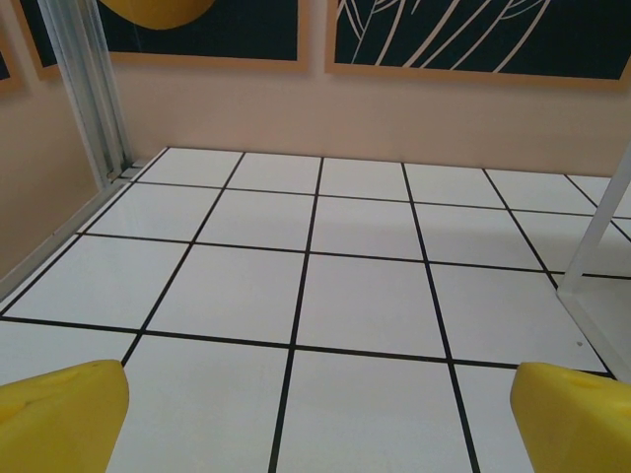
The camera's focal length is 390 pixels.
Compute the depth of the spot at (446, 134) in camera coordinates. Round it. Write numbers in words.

forty-seven centimetres

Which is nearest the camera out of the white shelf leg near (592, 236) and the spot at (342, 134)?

the white shelf leg near (592, 236)

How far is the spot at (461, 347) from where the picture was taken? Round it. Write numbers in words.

twenty-five centimetres

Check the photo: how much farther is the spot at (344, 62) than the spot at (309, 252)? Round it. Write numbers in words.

ten centimetres

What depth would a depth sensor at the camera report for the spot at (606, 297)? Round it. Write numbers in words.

thirty centimetres

